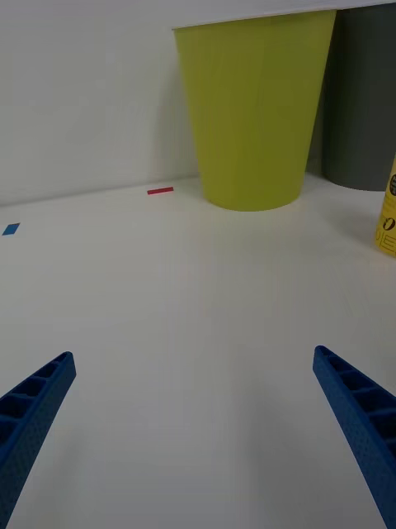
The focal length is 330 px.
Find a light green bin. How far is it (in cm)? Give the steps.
Pixel: (251, 115)
Opposite edges: (254, 18), (280, 205)
Size in the image = sqrt((280 - 254)**2 + (205 - 18)**2) = 189 px
Real size ~ 23.1 cm
Depth = focal length * real size / size in the image = 330 * 23.1 / 189 = 40.3 cm
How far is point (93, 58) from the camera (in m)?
0.48
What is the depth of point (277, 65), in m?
0.35
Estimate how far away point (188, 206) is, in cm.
51.4
